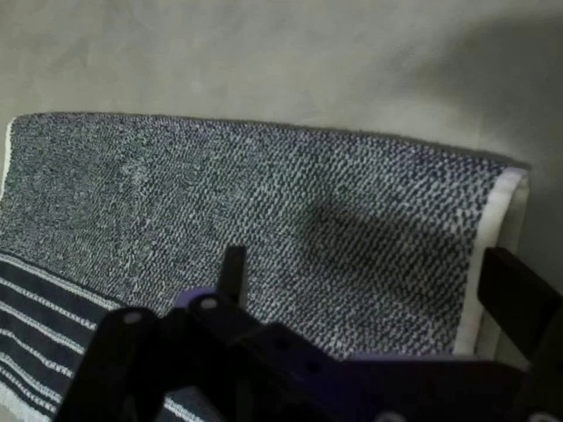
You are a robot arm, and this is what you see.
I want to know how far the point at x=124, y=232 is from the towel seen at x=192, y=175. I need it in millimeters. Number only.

72

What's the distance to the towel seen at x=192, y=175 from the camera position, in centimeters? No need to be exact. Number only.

27

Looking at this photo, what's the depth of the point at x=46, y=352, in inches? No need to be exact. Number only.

13

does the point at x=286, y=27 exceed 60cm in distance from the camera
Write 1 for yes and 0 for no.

0

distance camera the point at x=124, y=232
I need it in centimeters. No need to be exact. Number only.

30

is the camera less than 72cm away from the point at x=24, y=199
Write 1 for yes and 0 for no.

1

